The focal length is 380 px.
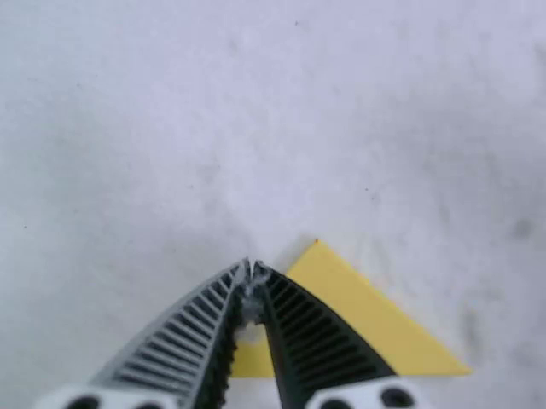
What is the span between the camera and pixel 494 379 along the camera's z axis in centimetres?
13.0

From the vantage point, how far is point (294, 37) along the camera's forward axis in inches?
6.10

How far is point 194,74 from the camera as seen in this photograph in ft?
0.531

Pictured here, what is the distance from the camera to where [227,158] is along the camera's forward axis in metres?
0.155

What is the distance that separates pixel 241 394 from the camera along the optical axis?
145mm

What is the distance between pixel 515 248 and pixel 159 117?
0.144 metres

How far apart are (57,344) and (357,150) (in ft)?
0.482

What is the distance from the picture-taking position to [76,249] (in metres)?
0.165

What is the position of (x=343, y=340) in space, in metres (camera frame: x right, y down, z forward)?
(0.017, 0.033, 0.092)

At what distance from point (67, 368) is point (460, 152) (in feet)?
0.578

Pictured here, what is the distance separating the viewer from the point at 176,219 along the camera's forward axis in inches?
6.18

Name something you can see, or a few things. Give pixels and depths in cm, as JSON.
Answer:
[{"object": "yellow triangle", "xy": [367, 324], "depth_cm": 13.6}]

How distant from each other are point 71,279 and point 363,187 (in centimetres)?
12.7

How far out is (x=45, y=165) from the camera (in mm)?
171

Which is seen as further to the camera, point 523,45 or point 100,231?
point 100,231

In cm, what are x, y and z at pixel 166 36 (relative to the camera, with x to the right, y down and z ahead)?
(-4.5, -7.2, 16.6)

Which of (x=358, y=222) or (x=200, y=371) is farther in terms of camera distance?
(x=358, y=222)

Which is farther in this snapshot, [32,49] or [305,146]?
[32,49]
